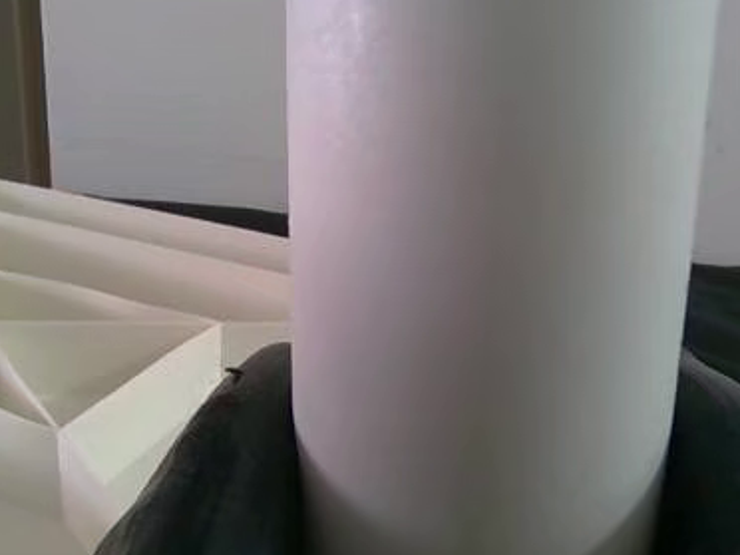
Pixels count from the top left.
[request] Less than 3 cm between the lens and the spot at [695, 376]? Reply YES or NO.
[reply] NO
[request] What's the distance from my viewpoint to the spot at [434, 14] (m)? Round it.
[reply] 0.06 m
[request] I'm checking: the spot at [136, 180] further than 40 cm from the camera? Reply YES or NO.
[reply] YES
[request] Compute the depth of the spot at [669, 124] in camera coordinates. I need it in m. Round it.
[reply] 0.06 m
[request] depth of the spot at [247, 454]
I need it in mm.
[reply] 66 mm
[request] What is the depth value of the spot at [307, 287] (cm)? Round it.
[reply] 7 cm
